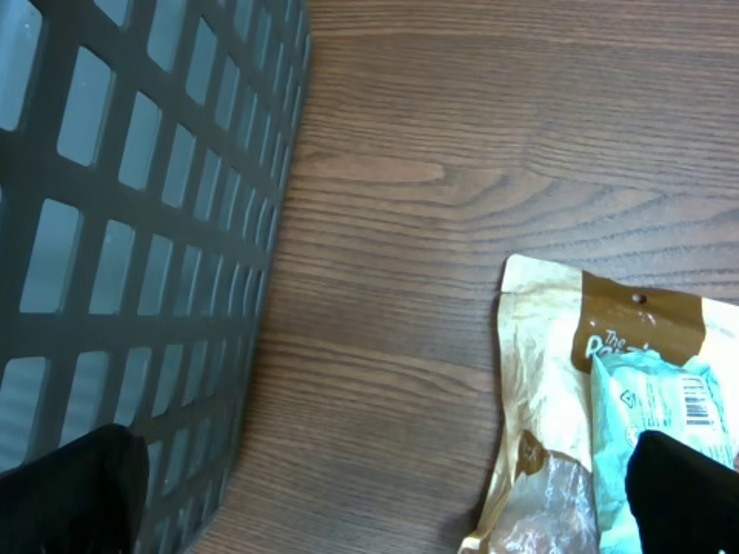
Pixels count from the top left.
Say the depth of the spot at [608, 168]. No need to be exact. Roughly 12 inches
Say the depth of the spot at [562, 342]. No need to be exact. Roughly 10 inches
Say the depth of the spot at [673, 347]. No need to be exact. Roughly 11 inches
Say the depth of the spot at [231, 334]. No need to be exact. Roughly 10 inches
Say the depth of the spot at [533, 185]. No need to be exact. Roughly 12 inches
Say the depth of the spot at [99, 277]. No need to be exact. Roughly 5 inches
